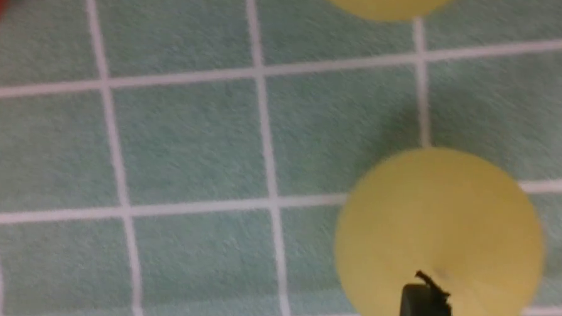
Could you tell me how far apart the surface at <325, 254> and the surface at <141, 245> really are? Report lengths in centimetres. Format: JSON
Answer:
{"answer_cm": 5.9}
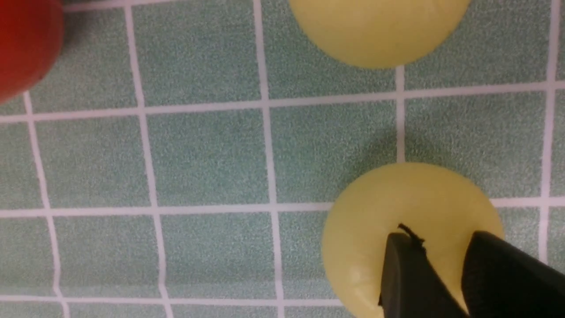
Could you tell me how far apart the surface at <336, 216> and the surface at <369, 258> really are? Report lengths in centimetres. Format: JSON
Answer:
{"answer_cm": 1.7}
